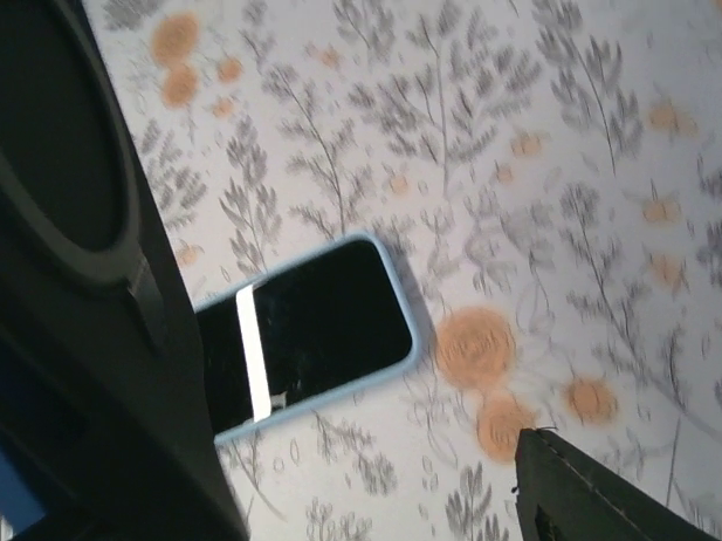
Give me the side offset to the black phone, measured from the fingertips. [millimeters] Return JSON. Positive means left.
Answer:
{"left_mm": 25}
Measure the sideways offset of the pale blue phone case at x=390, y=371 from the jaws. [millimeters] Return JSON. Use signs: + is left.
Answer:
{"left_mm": -16}
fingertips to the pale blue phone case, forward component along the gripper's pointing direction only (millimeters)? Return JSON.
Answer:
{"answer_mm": 129}
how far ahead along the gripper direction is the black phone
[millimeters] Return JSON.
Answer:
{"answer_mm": 151}
